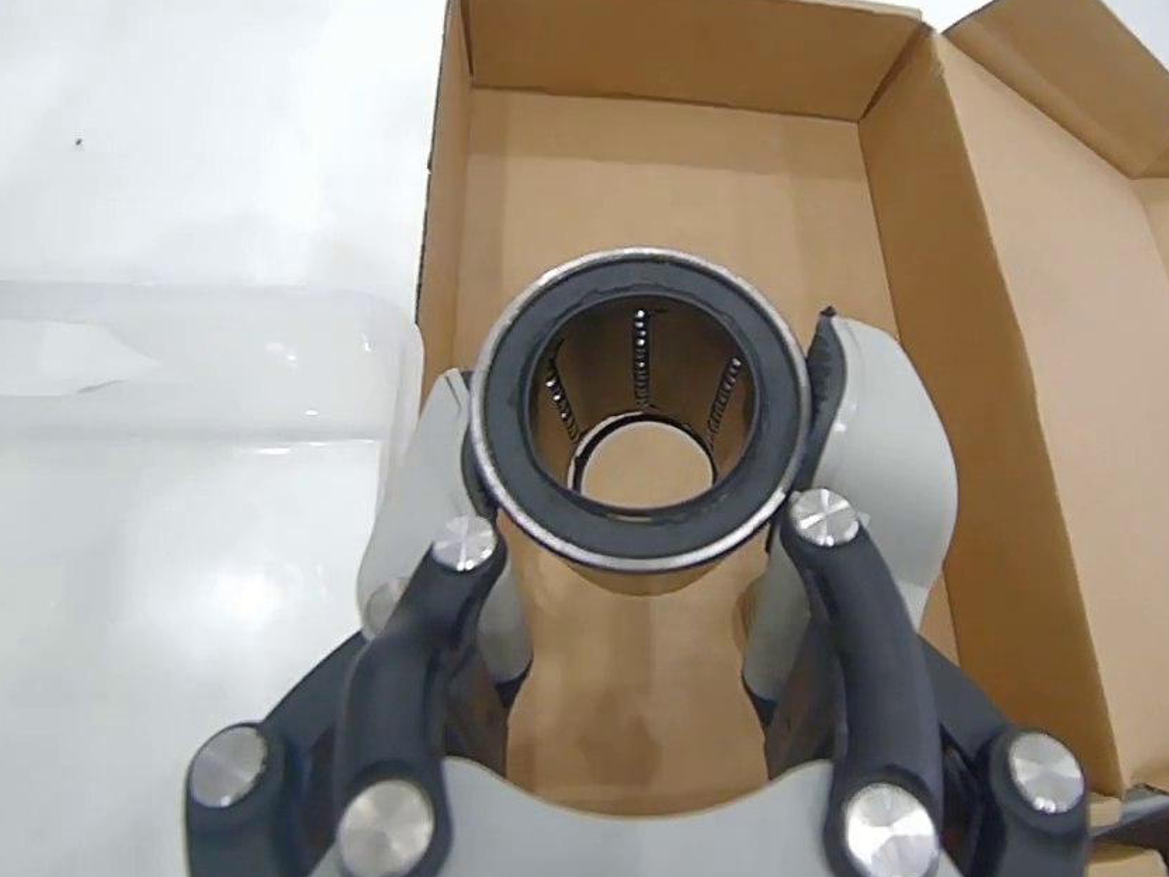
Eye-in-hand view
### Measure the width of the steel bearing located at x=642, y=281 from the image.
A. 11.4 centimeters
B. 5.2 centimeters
B

